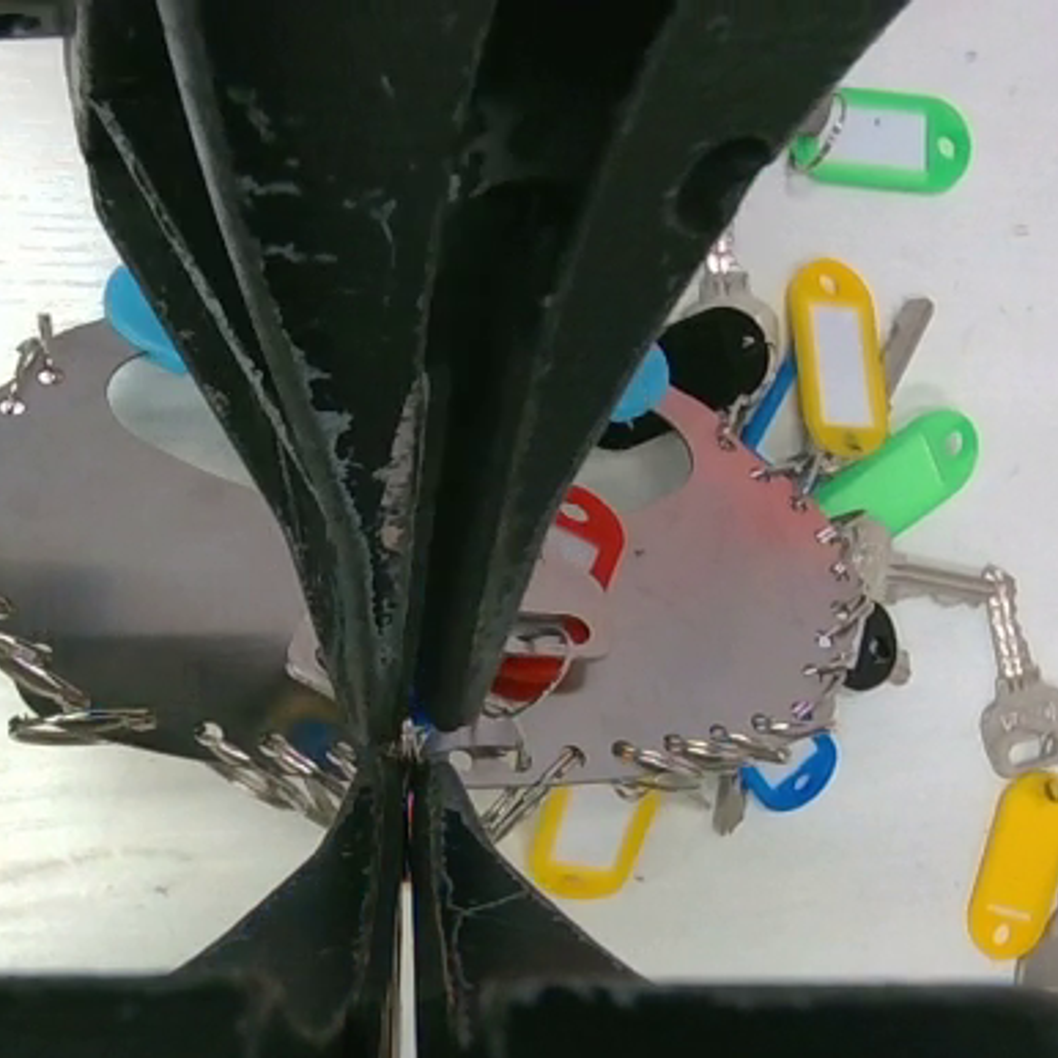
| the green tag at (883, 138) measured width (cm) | 2 |
